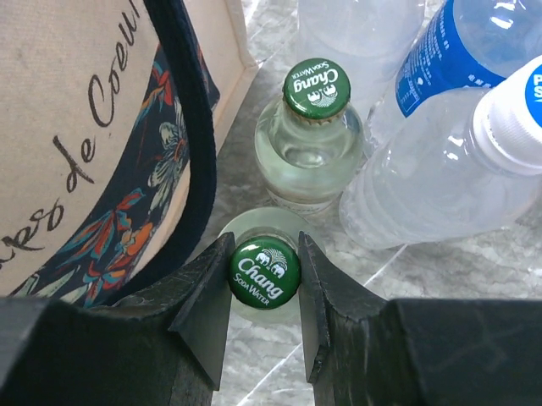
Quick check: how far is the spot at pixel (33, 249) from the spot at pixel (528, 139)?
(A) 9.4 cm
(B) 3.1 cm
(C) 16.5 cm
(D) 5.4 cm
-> C
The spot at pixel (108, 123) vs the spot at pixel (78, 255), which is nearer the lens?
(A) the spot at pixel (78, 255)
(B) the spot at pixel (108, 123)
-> B
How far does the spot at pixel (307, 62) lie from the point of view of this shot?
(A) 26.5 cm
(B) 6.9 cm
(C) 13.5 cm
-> C
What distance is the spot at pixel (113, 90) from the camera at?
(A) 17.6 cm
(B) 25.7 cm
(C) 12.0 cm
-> C
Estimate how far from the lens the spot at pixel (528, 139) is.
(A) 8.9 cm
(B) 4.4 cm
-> A
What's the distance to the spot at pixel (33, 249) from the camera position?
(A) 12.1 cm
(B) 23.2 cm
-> A
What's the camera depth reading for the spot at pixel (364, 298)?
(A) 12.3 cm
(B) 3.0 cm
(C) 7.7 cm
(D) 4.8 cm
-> C
